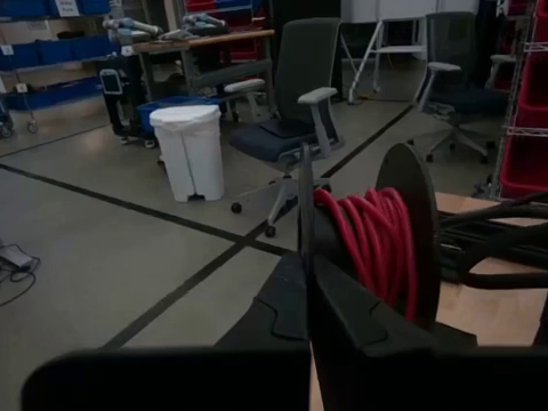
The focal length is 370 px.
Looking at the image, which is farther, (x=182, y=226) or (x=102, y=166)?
(x=102, y=166)

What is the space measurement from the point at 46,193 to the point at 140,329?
2.005m

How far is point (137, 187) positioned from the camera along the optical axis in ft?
9.434

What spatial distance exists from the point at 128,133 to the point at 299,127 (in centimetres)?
231.0

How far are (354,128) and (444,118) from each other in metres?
1.106

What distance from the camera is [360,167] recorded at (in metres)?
2.848

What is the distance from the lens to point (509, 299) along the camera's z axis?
444 mm

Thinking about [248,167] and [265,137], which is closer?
[265,137]

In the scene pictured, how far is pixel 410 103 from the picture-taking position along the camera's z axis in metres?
4.362

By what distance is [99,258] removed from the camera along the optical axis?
2.049 metres

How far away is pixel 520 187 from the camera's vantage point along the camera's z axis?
1590mm

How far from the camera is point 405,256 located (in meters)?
0.120

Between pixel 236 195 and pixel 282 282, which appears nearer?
pixel 282 282

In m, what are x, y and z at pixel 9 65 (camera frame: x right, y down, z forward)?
(-3.107, -1.645, 4.333)

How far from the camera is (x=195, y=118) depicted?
89.74 inches

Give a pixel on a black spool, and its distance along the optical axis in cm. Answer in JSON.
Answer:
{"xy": [402, 233], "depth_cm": 12.2}

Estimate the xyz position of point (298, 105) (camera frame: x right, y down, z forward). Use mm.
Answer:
(136, -552, 2044)

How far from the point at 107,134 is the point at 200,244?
118.72 inches
